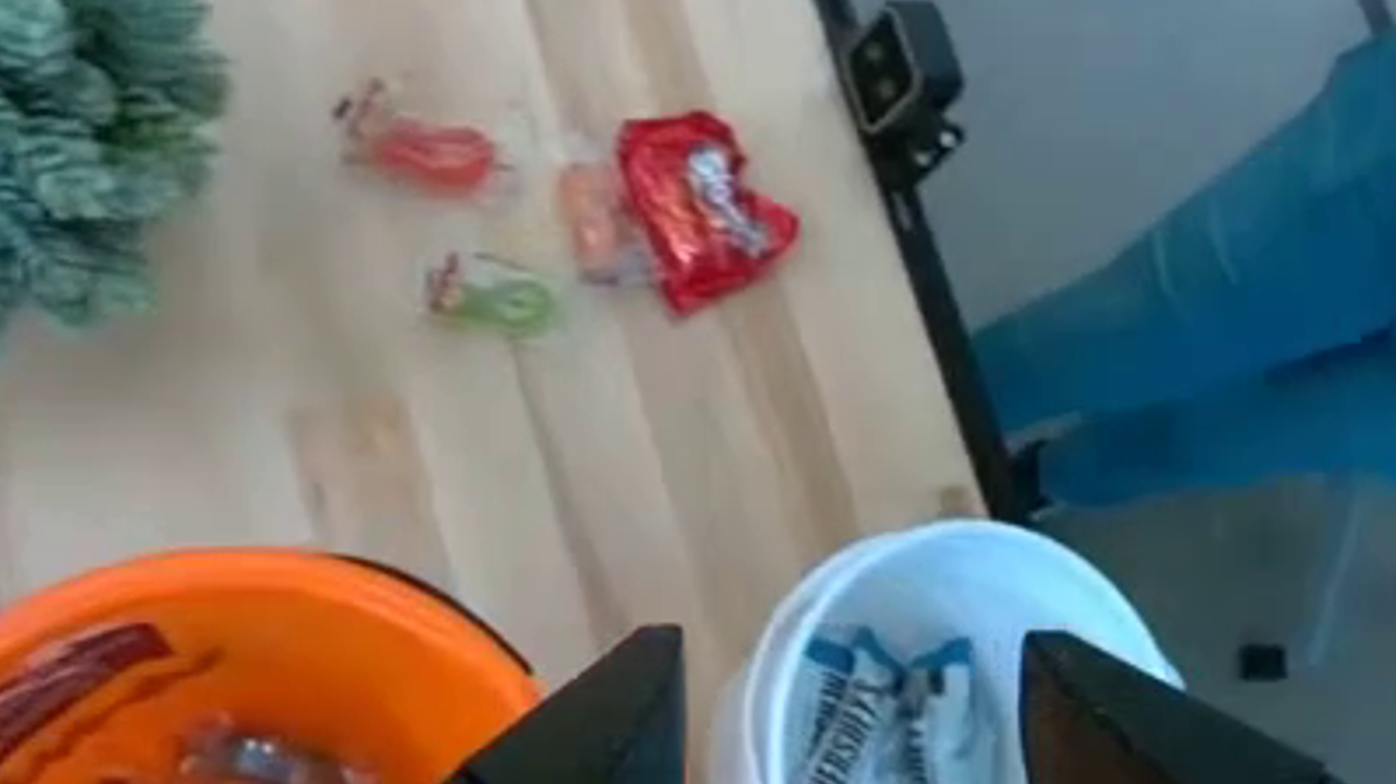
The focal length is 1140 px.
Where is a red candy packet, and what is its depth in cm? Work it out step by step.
Position in the image: (718, 229)
Edges: (662, 120), (745, 286)
Apparent size = √((745 − 662)² + (286 − 120)²) = 186 px
Real size ≈ 7.6 cm
Distance = focal length × real size ÷ apparent size = 1140 × 7.6 ÷ 186 = 46.6 cm
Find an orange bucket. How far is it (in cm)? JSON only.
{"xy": [306, 645], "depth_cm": 31.1}
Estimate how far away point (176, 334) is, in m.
0.400
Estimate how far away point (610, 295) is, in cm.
46.4
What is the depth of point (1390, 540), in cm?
173.4
